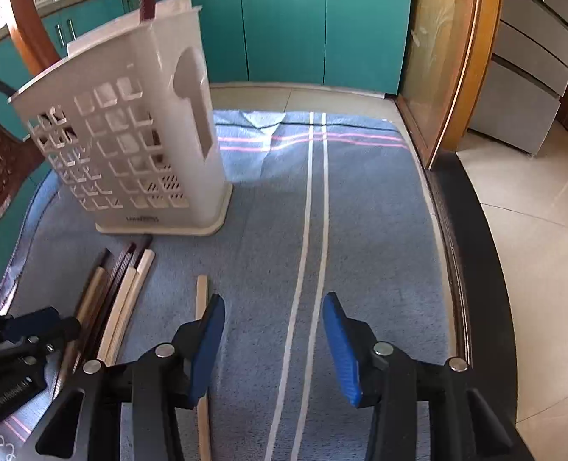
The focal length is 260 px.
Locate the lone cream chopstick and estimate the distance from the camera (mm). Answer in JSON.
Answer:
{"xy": [202, 294], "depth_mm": 168}

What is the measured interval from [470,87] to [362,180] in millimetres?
1045

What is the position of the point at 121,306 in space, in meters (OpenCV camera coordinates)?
(-0.118, 0.056, 0.159)

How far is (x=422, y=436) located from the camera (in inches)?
3.86

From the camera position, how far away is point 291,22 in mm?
1046

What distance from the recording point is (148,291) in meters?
0.17

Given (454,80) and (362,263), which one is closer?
(362,263)

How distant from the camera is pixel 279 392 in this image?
0.13 metres

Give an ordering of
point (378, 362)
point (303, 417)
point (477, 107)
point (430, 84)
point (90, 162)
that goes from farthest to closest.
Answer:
1. point (477, 107)
2. point (430, 84)
3. point (90, 162)
4. point (303, 417)
5. point (378, 362)

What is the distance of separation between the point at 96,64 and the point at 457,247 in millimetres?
913

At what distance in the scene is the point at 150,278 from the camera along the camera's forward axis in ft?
0.59

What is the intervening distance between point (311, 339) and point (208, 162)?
0.14 meters

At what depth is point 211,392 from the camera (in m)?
0.13

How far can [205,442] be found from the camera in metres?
0.11

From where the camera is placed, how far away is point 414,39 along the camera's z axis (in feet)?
3.11

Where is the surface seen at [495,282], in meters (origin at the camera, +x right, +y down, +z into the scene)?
(0.685, 0.163, 0.626)

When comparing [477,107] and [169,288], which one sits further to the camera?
[477,107]

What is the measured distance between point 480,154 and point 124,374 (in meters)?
1.57
